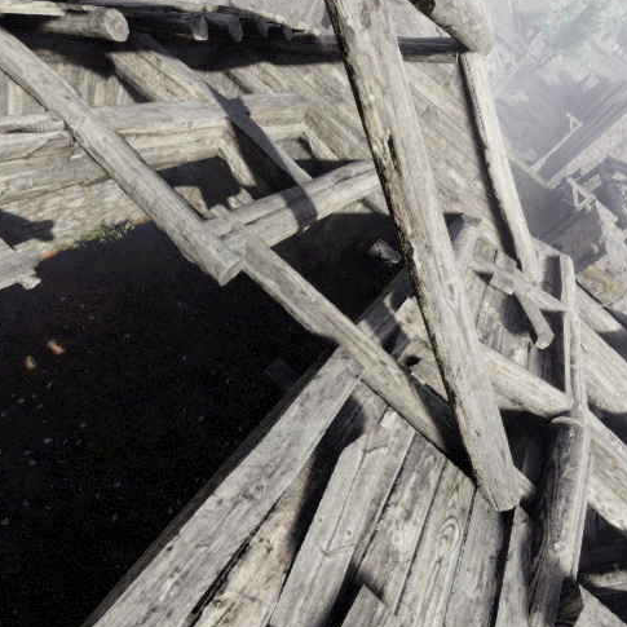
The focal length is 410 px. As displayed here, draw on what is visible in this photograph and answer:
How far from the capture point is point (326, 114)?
318 inches

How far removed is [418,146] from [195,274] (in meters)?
9.05

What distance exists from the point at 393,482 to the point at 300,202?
148 inches

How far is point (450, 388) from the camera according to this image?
12.8 feet

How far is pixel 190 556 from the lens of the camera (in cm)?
281

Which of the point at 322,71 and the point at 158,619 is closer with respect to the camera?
the point at 158,619

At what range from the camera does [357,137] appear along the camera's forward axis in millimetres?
7988

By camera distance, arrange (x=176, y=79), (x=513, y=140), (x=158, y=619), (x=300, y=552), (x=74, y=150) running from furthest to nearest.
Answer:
(x=513, y=140) > (x=176, y=79) > (x=74, y=150) > (x=300, y=552) > (x=158, y=619)

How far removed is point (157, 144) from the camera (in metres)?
5.57

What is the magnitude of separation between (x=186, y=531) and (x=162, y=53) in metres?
6.82

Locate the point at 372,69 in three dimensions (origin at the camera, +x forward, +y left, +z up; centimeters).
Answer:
(294, -45, 183)

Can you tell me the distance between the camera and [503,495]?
4197 millimetres

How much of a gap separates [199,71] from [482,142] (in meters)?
6.21

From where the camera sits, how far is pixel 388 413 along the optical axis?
14.5ft

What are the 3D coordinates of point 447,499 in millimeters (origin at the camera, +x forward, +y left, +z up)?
(4146, -1338, -1816)

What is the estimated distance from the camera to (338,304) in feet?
34.8

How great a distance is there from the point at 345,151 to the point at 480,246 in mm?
3239

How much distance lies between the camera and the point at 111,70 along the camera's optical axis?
7.28 m

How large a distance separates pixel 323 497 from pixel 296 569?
1.68ft

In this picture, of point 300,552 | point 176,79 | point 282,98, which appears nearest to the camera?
point 300,552

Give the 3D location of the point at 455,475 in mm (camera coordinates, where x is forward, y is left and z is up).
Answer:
(4370, -1499, -1670)

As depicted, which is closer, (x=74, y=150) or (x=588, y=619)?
(x=588, y=619)

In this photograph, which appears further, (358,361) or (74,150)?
(74,150)
